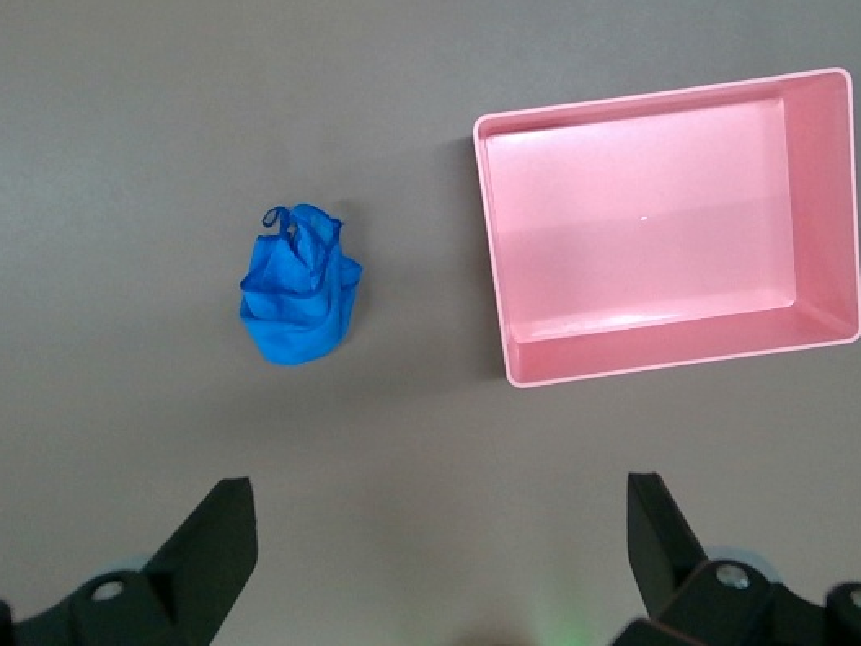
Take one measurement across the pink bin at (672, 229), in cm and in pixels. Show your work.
Actual span ≈ 33.7 cm
Opposite edges: (491, 253), (854, 204)
Apparent span = √((854 − 491)² + (253 − 204)²) = 366 px
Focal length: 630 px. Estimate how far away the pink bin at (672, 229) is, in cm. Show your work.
Distance = focal length × actual span ÷ apparent span = 630 × 33.7 ÷ 366 = 58.0 cm
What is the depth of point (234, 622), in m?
0.71
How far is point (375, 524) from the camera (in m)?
0.69
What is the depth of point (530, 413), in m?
0.67
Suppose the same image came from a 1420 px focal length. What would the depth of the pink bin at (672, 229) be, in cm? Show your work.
Distance = focal length × actual span ÷ apparent span = 1420 × 33.7 ÷ 366 = 130.7 cm
